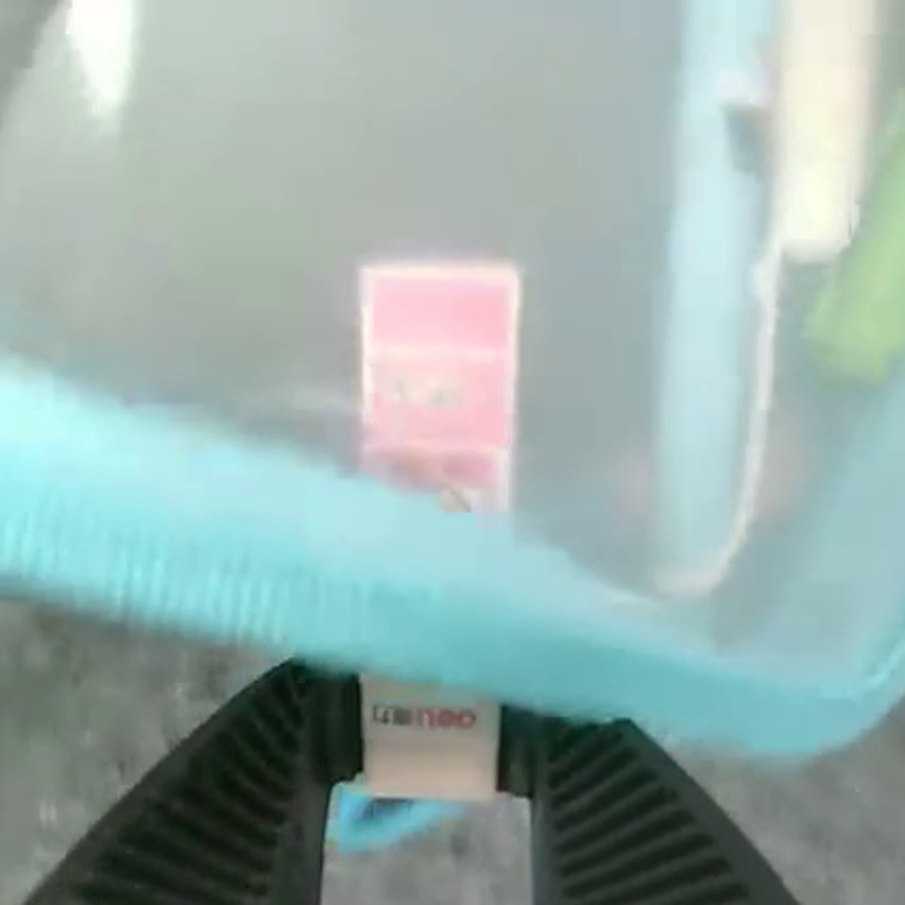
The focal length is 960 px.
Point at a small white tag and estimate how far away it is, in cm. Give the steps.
Position in the image: (427, 724)
Endpoints: (364, 737), (498, 745)
Span in the image = √((498 - 364)² + (745 - 737)²) = 134 px
Real span ≈ 1.7 cm
Distance from the camera = focal length × real span / span in the image = 960 × 1.7 / 134 = 12.2 cm
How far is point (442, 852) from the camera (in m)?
0.197
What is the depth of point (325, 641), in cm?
11.4
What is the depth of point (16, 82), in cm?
15.9
